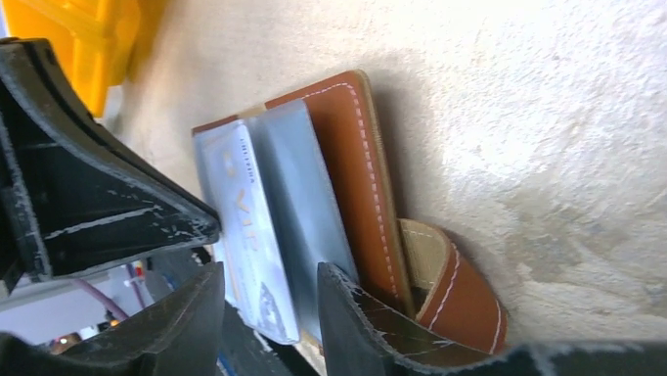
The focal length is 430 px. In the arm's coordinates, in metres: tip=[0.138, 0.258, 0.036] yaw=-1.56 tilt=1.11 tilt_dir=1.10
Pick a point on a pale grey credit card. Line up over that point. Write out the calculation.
Pale grey credit card: pixel (246, 251)
Going straight down, the gripper lands at: (300, 266)
Offset right in the picture ≈ -0.037 m
Offset up in the picture ≈ -0.011 m (as if seen from straight overhead; perspective puts the point's pixel above the landing spot)
Picture right, in the arm's axes = (cos(yaw), sin(yaw)) = (cos(-1.56), sin(-1.56)) = (0.011, -1.000)
Picture up, in the arm's axes = (-sin(yaw), cos(yaw)) = (1.000, 0.011)
Move = offset right × picture right + offset up × picture up = -0.037 × (0.011, -1.000) + (-0.011) × (1.000, 0.011) = (-0.011, 0.037) m
New position = tip + move = (0.138, 0.258) + (-0.011, 0.037) = (0.127, 0.295) m
Length of the move = √((-0.011)² + 0.037²) = 0.039 m
Lined up before the move (within 0.02 m)? 0.039 ≥ 0.02, so no
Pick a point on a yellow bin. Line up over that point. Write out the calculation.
Yellow bin: pixel (80, 3)
Going straight down, the gripper lands at: (300, 266)
Offset right in the picture ≈ -0.177 m
Offset up in the picture ≈ 0.093 m
Picture right, in the arm's axes = (cos(yaw), sin(yaw)) = (cos(-1.56), sin(-1.56)) = (0.011, -1.000)
Picture up, in the arm's axes = (-sin(yaw), cos(yaw)) = (1.000, 0.011)
Move = offset right × picture right + offset up × picture up = -0.177 × (0.011, -1.000) + 0.093 × (1.000, 0.011) = (0.091, 0.178) m
New position = tip + move = (0.138, 0.258) + (0.091, 0.178) = (0.229, 0.436) m
Length of the move = √(0.091² + 0.178²) = 0.200 m
Lined up before the move (within 0.02 m)? 0.200 ≥ 0.02, so no
